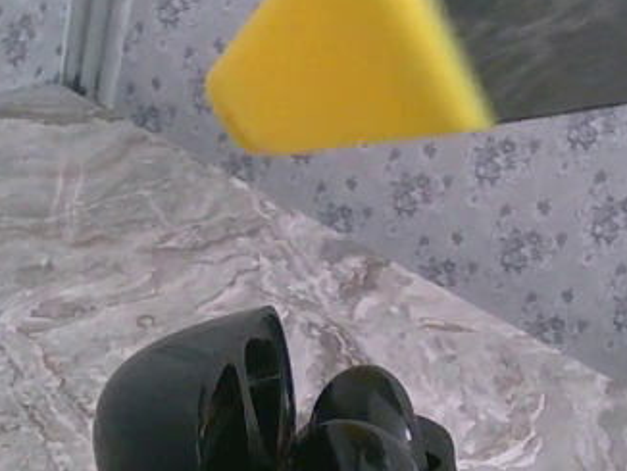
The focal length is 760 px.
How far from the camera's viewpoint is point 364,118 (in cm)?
10.9

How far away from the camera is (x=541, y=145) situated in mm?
659

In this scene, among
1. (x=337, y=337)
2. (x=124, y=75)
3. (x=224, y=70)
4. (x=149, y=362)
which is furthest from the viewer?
(x=124, y=75)

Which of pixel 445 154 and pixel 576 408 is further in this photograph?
pixel 445 154

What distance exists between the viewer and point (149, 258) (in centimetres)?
55.4

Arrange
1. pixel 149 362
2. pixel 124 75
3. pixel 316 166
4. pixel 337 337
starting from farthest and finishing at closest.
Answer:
1. pixel 124 75
2. pixel 316 166
3. pixel 337 337
4. pixel 149 362

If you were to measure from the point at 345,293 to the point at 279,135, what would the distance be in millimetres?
486

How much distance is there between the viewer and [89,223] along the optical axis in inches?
22.35

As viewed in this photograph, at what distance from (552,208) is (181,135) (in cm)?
38.7

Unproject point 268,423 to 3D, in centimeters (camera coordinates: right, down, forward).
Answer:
(-0.5, 2.2, 8.6)

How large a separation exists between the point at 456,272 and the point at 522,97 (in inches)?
25.17

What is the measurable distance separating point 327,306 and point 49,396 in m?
0.227

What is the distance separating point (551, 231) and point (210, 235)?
30.5cm

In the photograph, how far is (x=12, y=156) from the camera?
61.7cm

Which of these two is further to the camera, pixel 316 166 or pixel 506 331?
pixel 316 166

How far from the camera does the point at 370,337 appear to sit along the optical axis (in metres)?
0.556

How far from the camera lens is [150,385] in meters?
0.071

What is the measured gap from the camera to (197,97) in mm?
793

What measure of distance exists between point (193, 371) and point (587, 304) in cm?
66.9

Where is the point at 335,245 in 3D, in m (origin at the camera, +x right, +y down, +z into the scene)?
(0.020, 0.009, 0.660)

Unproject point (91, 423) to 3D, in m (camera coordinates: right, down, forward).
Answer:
(-0.120, 0.102, 0.404)

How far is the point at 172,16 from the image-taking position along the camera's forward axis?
2.541ft

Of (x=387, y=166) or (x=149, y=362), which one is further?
(x=387, y=166)
